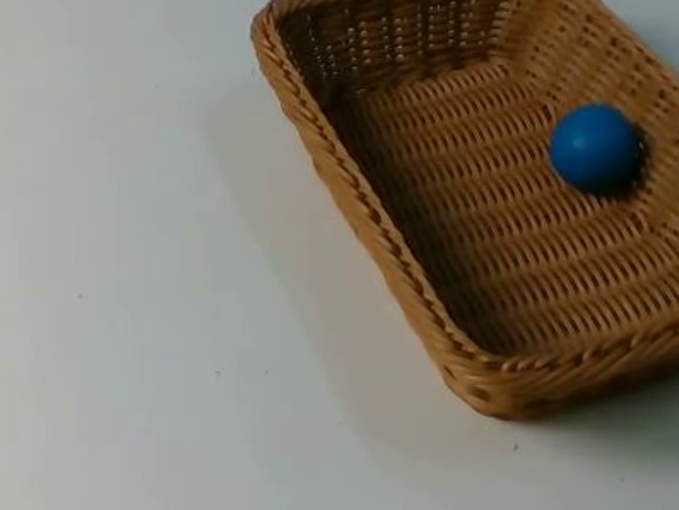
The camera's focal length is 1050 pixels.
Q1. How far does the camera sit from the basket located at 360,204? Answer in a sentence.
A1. In camera coordinates, the basket located at 360,204 has a depth of 493 mm.

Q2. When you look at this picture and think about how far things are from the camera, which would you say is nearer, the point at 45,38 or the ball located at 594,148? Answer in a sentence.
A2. Comparing how far the point at 45,38 and the ball located at 594,148 are from the camera, the nearer is the ball located at 594,148.

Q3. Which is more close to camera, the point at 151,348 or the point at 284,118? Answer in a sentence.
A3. Weighing the point at 151,348 against the point at 284,118 for camera distance, the nearer is the point at 151,348.

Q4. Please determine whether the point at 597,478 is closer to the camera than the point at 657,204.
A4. Yep

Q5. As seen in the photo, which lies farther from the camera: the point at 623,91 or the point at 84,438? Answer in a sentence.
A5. As for the point at 623,91 and the point at 84,438, the farther away is the point at 623,91.

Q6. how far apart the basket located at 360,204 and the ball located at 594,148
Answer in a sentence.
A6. The estimated distance from the ball located at 594,148 to the basket located at 360,204 is 155 mm.

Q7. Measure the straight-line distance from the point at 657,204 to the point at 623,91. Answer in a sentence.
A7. Measured in 3D, the distance from the point at 657,204 to the point at 623,91 is 68 mm.

